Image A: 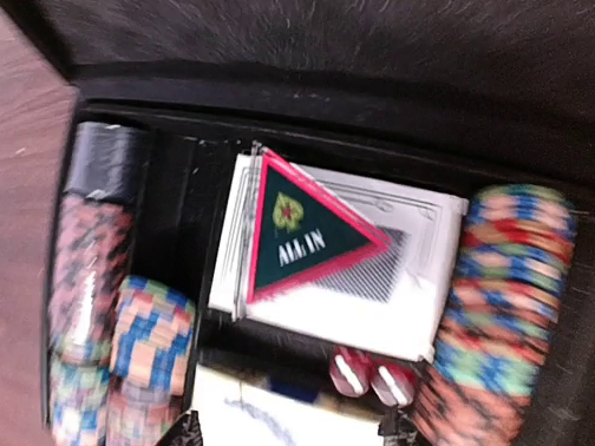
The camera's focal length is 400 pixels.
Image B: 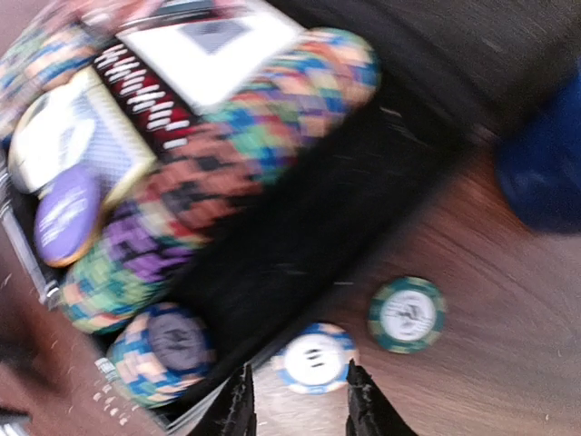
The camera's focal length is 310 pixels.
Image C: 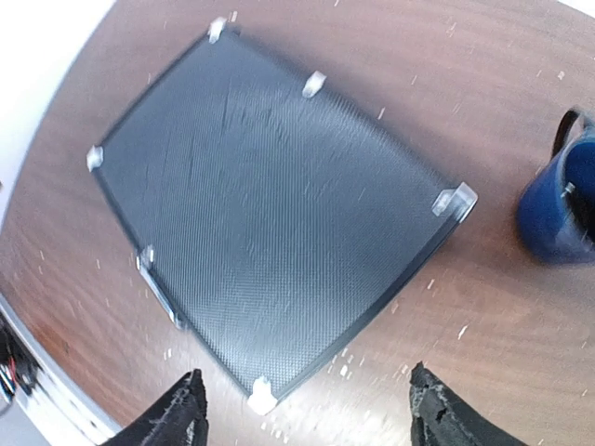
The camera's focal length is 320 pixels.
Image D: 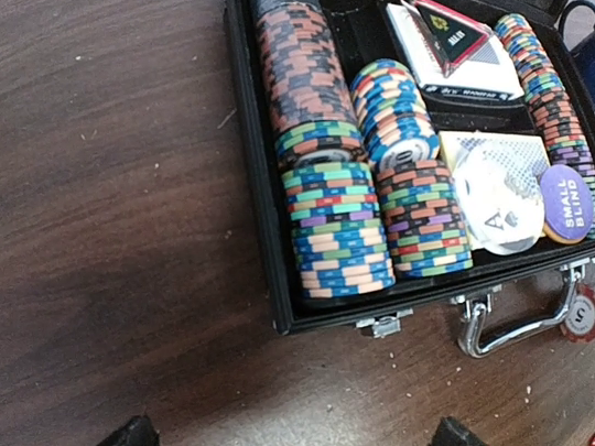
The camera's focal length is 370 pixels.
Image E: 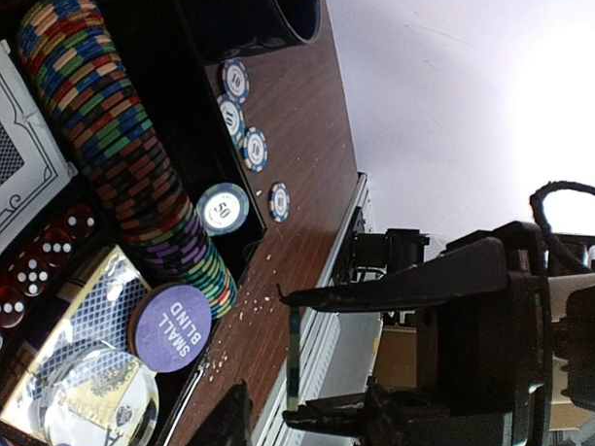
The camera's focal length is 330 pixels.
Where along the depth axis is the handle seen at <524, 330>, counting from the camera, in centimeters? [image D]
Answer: roughly 18.9 centimetres
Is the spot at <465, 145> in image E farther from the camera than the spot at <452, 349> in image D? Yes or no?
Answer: yes
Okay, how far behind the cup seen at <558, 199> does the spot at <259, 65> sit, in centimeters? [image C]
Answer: roughly 9.2 centimetres
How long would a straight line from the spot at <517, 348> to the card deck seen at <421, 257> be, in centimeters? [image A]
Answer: roughly 4.9 centimetres
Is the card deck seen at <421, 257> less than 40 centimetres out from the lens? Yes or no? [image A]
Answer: yes
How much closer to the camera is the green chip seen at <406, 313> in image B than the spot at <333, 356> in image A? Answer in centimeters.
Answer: 2.6 centimetres
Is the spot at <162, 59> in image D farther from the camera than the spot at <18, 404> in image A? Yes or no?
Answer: no
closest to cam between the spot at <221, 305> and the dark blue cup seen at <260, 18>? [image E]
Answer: the dark blue cup seen at <260, 18>
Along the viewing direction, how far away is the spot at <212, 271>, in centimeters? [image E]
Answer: roughly 17.0 centimetres
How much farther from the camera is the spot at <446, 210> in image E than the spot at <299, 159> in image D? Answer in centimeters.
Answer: 56.3 centimetres
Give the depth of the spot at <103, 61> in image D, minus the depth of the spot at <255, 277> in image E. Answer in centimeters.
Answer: -11.4 centimetres
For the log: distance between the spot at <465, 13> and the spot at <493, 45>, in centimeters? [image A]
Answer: roughly 1.5 centimetres
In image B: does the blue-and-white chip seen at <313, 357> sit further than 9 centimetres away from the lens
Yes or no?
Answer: yes
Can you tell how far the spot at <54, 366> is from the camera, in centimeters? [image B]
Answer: roughly 15.1 centimetres
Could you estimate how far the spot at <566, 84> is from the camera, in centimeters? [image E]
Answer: roughly 44.0 centimetres
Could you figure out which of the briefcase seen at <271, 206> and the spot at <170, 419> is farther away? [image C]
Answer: the briefcase seen at <271, 206>
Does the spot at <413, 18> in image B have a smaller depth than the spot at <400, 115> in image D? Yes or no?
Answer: yes
